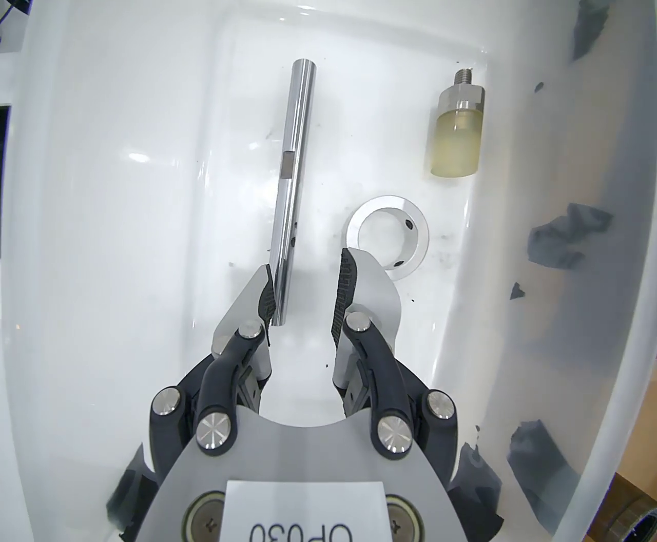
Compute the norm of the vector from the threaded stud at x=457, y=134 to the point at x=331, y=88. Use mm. Somewhere around 79 mm.
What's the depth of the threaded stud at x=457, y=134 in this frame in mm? Somewhere near 136 mm.
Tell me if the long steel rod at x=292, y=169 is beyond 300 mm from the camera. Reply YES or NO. NO.
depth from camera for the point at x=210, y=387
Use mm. 67 mm from the camera.
